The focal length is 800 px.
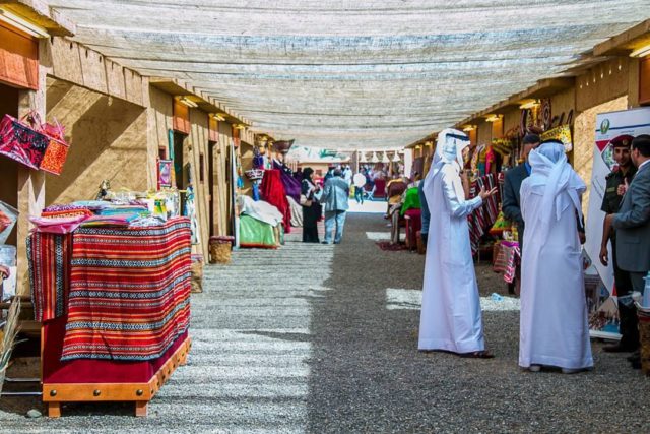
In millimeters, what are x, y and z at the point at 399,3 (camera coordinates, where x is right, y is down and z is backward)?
(443, -1267, -4773)

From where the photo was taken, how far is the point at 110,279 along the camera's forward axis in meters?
4.20

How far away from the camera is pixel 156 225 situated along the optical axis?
14.3ft

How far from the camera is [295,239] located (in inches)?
650

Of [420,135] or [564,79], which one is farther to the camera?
[420,135]

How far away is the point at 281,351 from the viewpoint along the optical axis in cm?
575

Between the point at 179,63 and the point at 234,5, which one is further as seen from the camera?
the point at 179,63

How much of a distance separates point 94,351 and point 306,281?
18.4ft

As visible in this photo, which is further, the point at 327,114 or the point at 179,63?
the point at 327,114

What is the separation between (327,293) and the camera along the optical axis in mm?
8781

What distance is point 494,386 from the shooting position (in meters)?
4.79

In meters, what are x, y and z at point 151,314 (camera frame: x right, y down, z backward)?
(-0.91, 0.51, -4.22)

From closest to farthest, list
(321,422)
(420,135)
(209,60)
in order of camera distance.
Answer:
(321,422) → (209,60) → (420,135)

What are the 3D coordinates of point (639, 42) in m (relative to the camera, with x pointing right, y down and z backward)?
(2.49, -1.39, -6.38)

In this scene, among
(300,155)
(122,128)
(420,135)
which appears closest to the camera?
(122,128)

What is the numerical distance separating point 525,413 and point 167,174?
18.6 feet

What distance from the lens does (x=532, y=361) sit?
17.0ft

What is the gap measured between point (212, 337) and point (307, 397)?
74.8 inches

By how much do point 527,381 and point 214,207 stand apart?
8606 mm

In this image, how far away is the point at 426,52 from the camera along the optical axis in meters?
6.39

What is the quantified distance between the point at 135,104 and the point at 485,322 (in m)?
4.14

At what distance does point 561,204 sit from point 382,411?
1.88 m

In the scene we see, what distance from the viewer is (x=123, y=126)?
8.34 meters
